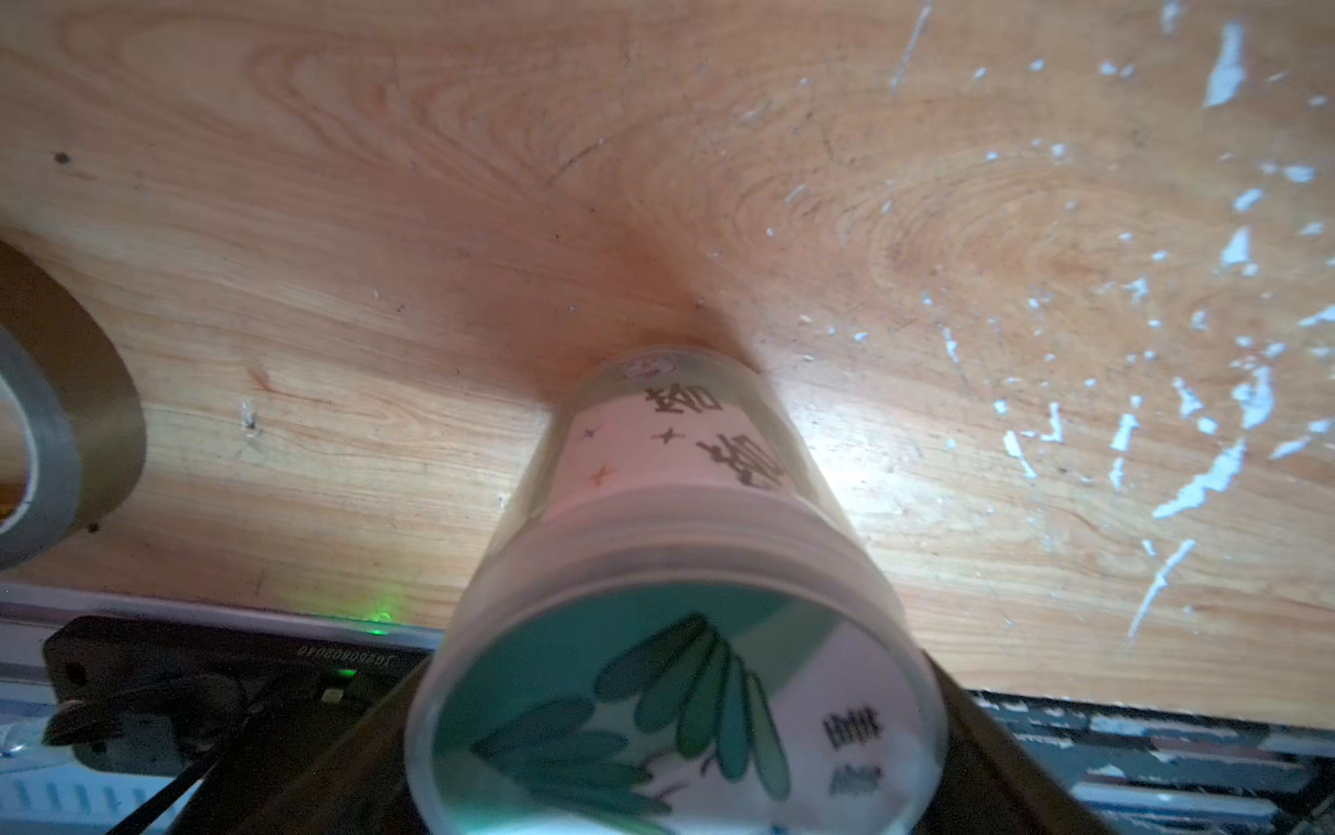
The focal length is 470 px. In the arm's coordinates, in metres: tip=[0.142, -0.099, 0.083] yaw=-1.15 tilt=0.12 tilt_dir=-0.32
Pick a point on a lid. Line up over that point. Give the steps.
Lid: at (672, 530)
Where the gripper would land: (657, 474)
Error right in the picture ≈ -0.002 m
Error up in the picture ≈ 0.048 m (as if seen from straight overhead; perspective puts the point's pixel below the landing spot)
Picture right, in the arm's axes = (cos(yaw), sin(yaw)) = (cos(-1.15), sin(-1.15)) = (0.408, -0.913)
Picture up, in the arm's axes = (-sin(yaw), cos(yaw)) = (0.913, 0.408)
Move = error right × picture right + error up × picture up = -0.002 × (0.408, -0.913) + 0.048 × (0.913, 0.408) = (0.043, 0.021) m
New position = tip + move = (0.142, -0.099) + (0.043, 0.021) = (0.185, -0.078) m
Distance to move = √(0.043² + 0.021²) = 0.048 m
Lined up before moving (within 0.02 m)? 0.048 ≥ 0.02, so no
